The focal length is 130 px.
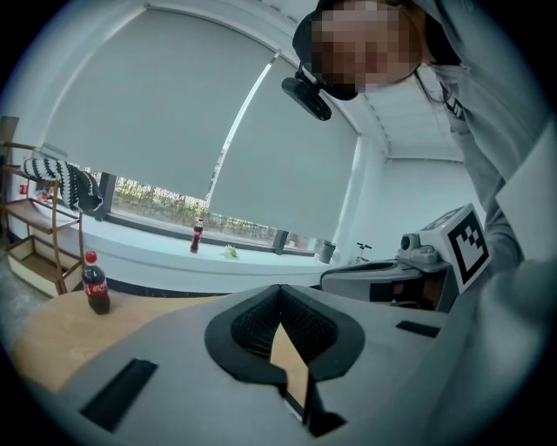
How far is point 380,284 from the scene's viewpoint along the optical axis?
0.098 metres

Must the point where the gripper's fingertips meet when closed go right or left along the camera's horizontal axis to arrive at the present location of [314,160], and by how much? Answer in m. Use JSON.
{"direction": "right", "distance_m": 0.421}

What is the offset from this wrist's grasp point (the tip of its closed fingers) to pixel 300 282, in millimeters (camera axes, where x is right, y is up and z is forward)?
(247, -662, 1305)

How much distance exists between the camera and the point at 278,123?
111.6 cm

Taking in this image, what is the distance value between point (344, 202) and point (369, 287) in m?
2.130

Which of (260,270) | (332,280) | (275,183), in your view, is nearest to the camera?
(332,280)

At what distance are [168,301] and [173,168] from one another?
883 mm

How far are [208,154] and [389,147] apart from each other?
136.89 inches

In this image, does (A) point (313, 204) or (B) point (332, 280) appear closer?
(B) point (332, 280)

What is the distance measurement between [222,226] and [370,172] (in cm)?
244.8

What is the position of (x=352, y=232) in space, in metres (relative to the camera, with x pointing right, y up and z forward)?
(1.196, -0.189, 1.948)

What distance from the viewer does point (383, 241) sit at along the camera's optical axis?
7.511 feet

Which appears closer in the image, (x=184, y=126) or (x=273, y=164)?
(x=184, y=126)

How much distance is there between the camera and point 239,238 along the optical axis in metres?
1.337

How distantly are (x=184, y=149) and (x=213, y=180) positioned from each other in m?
0.328

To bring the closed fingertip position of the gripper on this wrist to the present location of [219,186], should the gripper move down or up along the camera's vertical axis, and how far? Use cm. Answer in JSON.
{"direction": "up", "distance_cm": 32.1}

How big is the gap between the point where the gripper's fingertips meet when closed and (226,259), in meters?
0.961

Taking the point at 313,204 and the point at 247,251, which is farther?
the point at 313,204

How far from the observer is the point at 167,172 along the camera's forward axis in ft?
2.464

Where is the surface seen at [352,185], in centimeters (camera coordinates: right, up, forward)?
(121.7, 56.4, 195.2)

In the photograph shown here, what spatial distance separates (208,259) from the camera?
83.4cm

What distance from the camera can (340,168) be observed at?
69.36 inches

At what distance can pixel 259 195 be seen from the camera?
3.886 feet

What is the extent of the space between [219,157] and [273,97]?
83.1 cm

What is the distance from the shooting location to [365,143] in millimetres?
1851

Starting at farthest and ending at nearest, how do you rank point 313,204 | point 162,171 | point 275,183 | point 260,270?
1. point 313,204
2. point 275,183
3. point 260,270
4. point 162,171

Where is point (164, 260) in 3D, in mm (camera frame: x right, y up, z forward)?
(-735, -261, 670)
